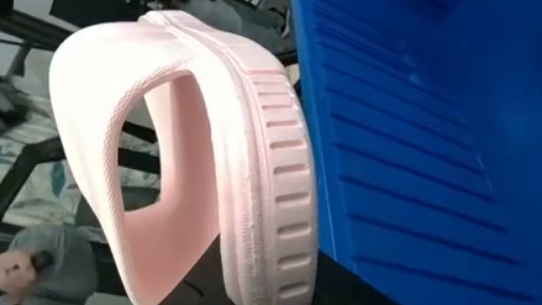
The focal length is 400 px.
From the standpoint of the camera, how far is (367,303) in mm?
66

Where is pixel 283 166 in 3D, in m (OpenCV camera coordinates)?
(0.002, 0.003, 0.077)

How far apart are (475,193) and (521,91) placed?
0.11 metres

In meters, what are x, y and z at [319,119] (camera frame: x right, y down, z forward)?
(0.040, -0.028, 0.352)

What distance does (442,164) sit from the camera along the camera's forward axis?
15.78 inches

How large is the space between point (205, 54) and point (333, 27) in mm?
379

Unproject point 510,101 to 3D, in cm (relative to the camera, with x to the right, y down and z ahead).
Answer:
(23.5, -4.9, 42.3)

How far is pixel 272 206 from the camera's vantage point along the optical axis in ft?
0.24

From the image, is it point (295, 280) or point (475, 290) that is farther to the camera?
point (475, 290)

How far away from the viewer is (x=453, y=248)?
13.42 inches

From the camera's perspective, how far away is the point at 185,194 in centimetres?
16.5

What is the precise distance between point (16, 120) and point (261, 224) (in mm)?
263

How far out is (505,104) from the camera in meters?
0.43

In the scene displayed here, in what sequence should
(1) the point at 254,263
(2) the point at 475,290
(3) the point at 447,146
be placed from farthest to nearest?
(3) the point at 447,146 > (2) the point at 475,290 > (1) the point at 254,263

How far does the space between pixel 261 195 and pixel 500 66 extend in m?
0.45

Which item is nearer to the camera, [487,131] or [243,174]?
[243,174]

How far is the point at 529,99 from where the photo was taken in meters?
0.41

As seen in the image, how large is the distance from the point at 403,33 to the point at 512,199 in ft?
0.73

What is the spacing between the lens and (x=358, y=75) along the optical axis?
42.0 cm

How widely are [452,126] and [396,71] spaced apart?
0.08 meters

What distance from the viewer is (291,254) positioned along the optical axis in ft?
0.24

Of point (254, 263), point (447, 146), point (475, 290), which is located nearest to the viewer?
point (254, 263)
